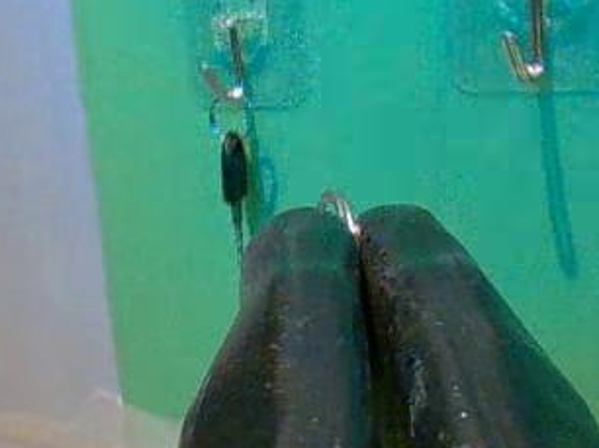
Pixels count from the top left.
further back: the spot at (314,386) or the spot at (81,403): spot at (81,403)
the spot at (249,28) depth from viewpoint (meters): 0.263
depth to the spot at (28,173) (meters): 0.399
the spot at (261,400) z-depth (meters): 0.064
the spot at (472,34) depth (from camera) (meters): 0.208
